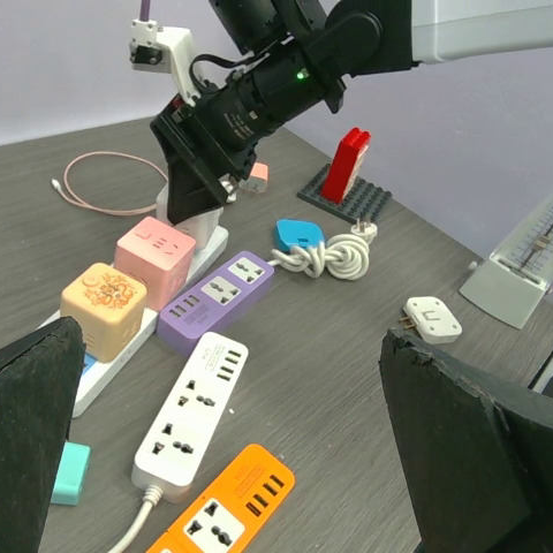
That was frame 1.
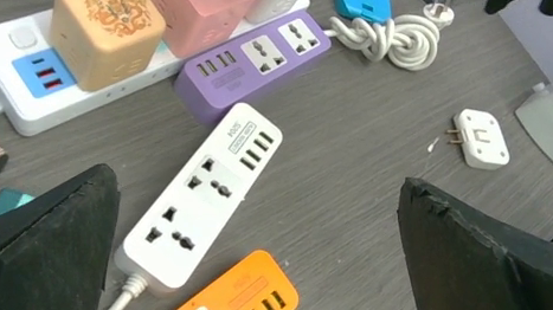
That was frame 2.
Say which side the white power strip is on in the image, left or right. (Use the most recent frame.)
Left
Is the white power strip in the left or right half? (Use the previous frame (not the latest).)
Left
